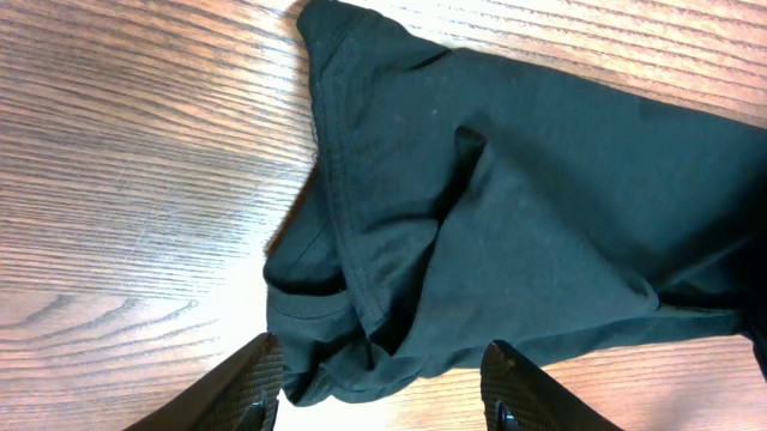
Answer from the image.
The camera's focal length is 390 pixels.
Input: Give me the side offset to the black garment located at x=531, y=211, measured from the fingertips. Round it.
Output: Right 9 cm
Input: In the approach direction, what's the distance between the fingertips and the black garment? Round it.
Output: ~14 cm
